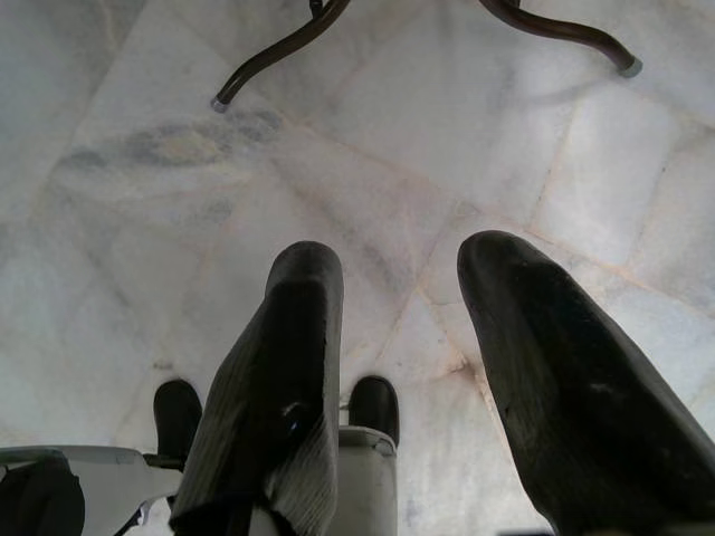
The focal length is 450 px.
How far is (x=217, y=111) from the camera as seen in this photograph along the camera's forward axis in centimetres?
73.5

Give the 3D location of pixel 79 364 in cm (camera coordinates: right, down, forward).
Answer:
(-44.1, 15.7, 71.2)

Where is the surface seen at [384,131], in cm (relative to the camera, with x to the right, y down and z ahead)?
(4.2, -20.8, 69.7)

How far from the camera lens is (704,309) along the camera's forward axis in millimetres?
619

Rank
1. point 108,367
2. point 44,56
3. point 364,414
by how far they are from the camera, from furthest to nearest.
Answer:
1. point 44,56
2. point 108,367
3. point 364,414

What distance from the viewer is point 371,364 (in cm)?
65.8

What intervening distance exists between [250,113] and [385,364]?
45.0 cm

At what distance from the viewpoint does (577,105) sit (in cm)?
66.6

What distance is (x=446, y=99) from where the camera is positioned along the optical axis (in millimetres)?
690

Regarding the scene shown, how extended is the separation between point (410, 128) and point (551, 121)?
20.8cm

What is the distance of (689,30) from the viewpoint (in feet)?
2.165

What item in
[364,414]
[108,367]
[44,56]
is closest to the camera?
[364,414]

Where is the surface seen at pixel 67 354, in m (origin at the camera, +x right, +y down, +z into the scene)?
(-0.463, 0.142, 0.717)

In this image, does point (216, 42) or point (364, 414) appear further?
point (216, 42)

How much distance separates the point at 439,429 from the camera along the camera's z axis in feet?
2.088

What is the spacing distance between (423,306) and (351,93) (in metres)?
0.353

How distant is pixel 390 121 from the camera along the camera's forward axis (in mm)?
698

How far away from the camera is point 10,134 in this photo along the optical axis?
79.3cm

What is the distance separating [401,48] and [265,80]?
22.5 centimetres

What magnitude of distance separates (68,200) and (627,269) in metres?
0.881

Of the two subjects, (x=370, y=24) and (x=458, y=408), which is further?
(x=370, y=24)

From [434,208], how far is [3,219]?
721 millimetres

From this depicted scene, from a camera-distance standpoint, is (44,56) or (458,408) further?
(44,56)
